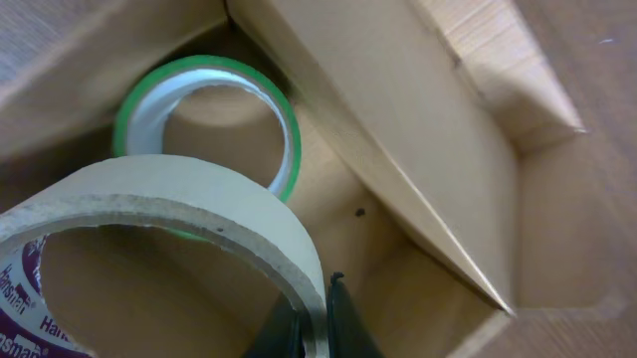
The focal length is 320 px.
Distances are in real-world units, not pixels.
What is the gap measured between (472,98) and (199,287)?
221 millimetres

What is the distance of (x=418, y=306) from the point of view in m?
0.178

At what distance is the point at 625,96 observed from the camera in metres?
0.248

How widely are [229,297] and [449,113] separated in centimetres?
18.3

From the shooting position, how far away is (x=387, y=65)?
0.483 feet

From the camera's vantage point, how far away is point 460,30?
20.5 centimetres

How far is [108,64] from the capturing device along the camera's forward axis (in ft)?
0.622

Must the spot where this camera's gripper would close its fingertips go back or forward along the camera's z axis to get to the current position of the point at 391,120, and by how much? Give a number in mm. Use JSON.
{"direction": "forward", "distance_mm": 40}

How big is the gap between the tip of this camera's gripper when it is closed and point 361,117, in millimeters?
68

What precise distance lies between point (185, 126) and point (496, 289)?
19.0cm

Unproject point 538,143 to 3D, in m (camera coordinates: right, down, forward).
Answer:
(0.154, -0.024, 0.221)

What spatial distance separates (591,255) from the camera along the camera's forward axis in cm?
14.5

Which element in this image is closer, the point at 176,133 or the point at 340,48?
the point at 340,48

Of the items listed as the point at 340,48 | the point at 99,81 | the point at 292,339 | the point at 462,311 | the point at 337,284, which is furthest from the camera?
the point at 99,81

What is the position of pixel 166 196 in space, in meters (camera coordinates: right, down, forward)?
(-0.032, 0.004, 0.069)

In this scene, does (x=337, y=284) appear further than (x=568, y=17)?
No

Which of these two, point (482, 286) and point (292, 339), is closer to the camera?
point (292, 339)

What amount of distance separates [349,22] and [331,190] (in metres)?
0.114

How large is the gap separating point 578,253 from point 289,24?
0.164 meters

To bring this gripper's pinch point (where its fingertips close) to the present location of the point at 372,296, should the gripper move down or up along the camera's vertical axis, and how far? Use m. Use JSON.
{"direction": "down", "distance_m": 0.044}

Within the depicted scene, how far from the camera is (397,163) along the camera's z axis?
127mm

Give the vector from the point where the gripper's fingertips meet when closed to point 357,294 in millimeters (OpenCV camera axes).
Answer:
(30, 49, 136)

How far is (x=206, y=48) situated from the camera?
0.197 metres

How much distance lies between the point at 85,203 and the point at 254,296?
175mm

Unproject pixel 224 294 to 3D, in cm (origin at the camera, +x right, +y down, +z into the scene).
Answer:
(-6.3, 8.1, 22.2)

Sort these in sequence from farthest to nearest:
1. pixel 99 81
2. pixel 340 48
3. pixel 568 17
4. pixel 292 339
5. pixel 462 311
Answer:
pixel 568 17 → pixel 99 81 → pixel 462 311 → pixel 340 48 → pixel 292 339

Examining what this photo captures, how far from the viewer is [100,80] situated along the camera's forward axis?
19.0cm
